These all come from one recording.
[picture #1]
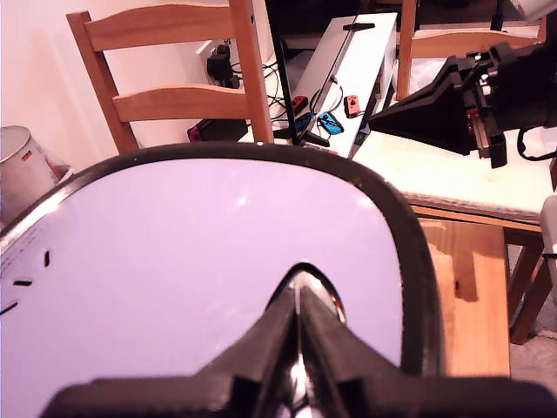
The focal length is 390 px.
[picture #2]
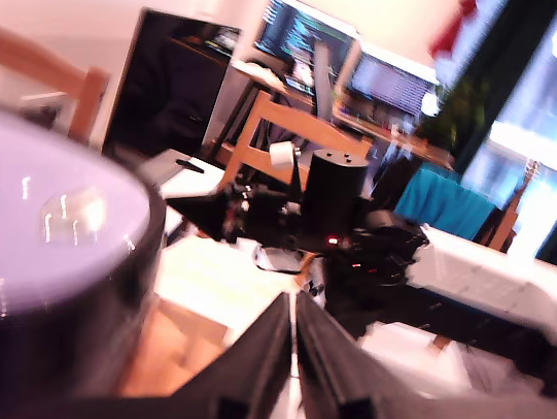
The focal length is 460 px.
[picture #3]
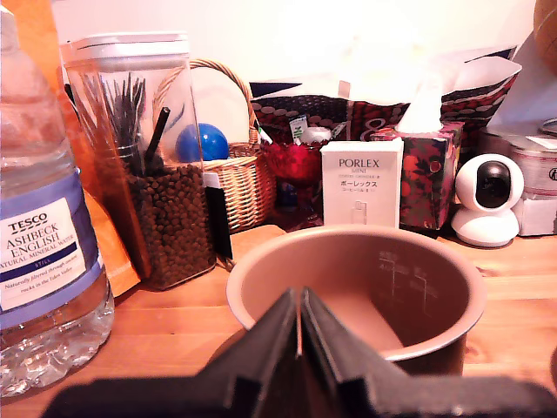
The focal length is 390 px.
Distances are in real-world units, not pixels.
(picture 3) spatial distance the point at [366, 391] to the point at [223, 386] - 0.02 m
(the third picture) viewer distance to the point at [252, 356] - 0.09 m
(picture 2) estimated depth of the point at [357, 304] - 0.42 m
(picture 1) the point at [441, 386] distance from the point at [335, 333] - 0.04 m
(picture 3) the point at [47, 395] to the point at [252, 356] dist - 0.26 m
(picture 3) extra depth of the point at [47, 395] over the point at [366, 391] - 0.21 m
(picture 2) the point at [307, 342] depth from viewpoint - 0.10 m
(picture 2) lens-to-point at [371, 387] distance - 0.08 m
